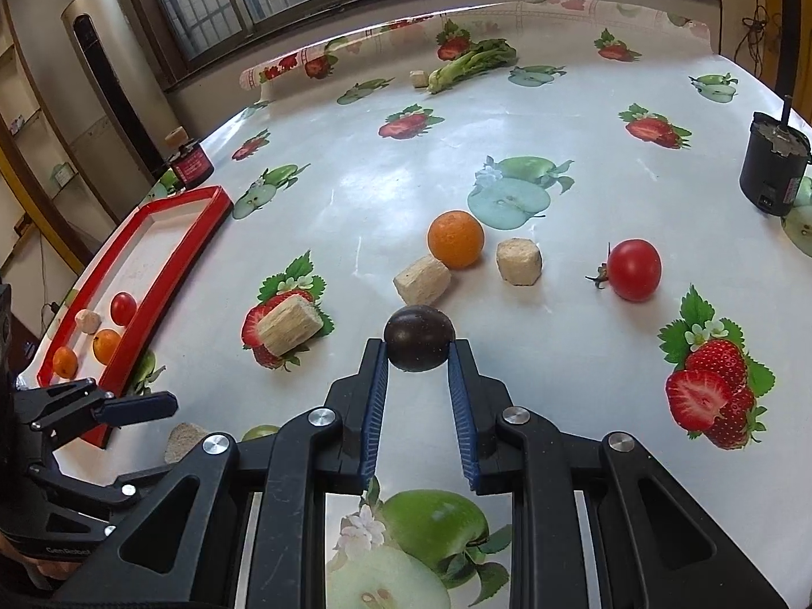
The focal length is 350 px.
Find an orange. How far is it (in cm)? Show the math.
Position in the image: (455, 235)
Edge pixels: (434, 220), (479, 256)
Size in pixels = sqrt((479 - 434)^2 + (256 - 220)^2) = 58 px
Actual size ≈ 3.4 cm
Depth = focal length * actual size / size in pixels = 350 * 3.4 / 58 = 20.5 cm
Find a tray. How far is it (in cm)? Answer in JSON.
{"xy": [149, 258], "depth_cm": 34.4}
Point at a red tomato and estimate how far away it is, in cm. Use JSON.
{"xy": [633, 266], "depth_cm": 15.8}
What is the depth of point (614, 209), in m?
0.218
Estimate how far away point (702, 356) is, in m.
0.134
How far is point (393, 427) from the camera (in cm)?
16.0
